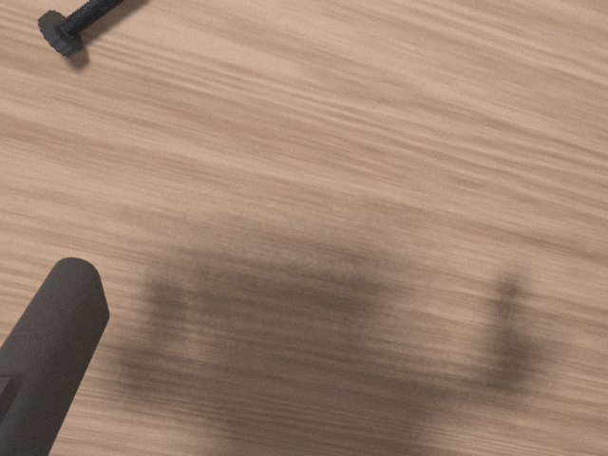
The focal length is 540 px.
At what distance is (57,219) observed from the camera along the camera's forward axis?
0.145 m

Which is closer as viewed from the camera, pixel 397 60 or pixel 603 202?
pixel 397 60

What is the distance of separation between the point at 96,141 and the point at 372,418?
5.19 inches

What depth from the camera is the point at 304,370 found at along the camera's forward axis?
179mm

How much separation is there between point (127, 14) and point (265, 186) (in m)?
0.051

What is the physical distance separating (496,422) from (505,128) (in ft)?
0.377

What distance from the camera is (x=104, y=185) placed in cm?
14.0

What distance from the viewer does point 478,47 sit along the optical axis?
0.405 ft

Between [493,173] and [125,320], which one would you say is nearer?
[493,173]

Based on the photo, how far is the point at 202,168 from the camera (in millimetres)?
138

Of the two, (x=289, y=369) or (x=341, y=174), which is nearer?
(x=341, y=174)

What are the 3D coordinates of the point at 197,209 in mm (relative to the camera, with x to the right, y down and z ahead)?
(-29, -5, 145)

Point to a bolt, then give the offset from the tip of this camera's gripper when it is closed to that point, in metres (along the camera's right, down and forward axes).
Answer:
(72, 25), offset (-0.059, -0.054, 0.017)

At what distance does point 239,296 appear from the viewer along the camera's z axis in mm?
161

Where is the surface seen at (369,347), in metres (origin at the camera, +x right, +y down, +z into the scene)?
(0.021, 0.038, 0.174)

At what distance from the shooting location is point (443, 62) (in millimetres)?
125

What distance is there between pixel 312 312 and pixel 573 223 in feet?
0.259

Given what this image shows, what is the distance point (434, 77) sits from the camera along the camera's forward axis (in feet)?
0.417
